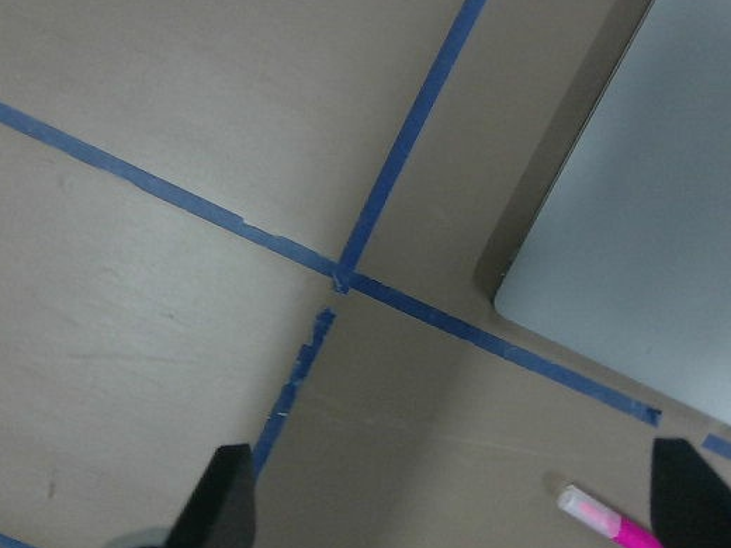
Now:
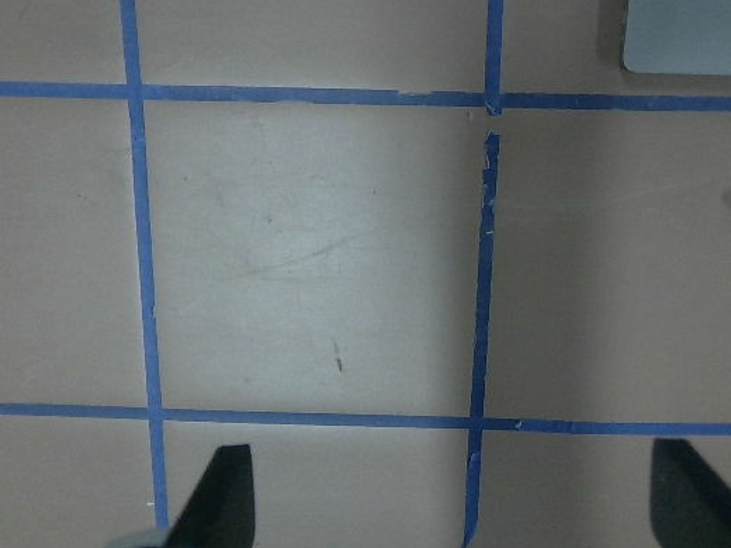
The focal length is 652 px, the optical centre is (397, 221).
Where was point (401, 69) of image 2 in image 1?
[257, 199]
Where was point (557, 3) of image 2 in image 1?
[452, 206]
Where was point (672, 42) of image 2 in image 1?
[552, 301]
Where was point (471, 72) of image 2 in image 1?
[332, 235]
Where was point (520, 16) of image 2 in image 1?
[409, 201]
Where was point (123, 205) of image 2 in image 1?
out of view
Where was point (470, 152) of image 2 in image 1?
[296, 319]
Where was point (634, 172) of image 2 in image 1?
[462, 414]
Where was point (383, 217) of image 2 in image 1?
[168, 348]
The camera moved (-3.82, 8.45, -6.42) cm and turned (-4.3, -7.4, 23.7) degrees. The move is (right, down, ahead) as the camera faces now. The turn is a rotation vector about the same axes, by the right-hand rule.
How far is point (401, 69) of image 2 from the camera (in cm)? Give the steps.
In image 1: (257, 199)
Lens distortion: small
Without the rotation = (257, 199) rotated by (4.3, 7.4, -23.7) degrees = (334, 192)
Parallax in y = 192 − 69 = 123 px
Pixels from centre = 192 − 221 = -29 px
Depth = (focal length × move down − pixels from centre × move ahead) / parallax = (652 × 8.45 − (-29) × (-6.42)) / 123 = (5509.4 − 186.18) / 123 = 5323.22 / 123 = 43.3 cm
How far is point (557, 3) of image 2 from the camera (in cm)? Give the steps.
In image 1: (452, 206)
Lens distortion: small
Without the rotation = (452, 206) rotated by (4.3, 7.4, -23.7) degrees = (515, 119)
Parallax in y = 119 − 3 = 116 px
Pixels from centre = 119 − 221 = -102 px
Depth = (focal length × move down − pixels from centre × move ahead) / parallax = (652 × 8.45 − (-102) × (-6.42)) / 116 = (5509.4 − 654.84) / 116 = 4854.56 / 116 = 41.8 cm
